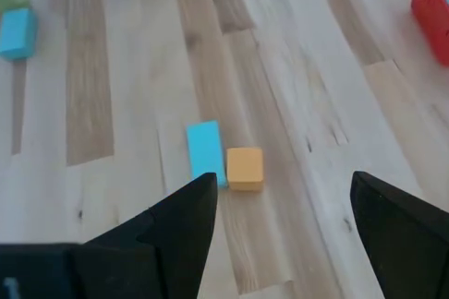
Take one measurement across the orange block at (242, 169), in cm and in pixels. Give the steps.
Real span ≈ 2.8 cm
Opposite edges: (227, 169), (262, 169)
Span in the image = 262 − 227 = 35 px
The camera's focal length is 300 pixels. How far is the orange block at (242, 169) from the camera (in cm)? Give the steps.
Distance = focal length × real span ÷ span in the image = 300 × 2.8 ÷ 35 = 24.0 cm
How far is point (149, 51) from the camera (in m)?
0.332
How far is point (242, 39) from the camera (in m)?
0.336
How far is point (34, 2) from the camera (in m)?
0.369
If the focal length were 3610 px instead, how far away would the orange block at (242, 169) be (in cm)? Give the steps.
Distance = focal length × real span ÷ span in the image = 3610 × 2.8 ÷ 35 = 288.8 cm
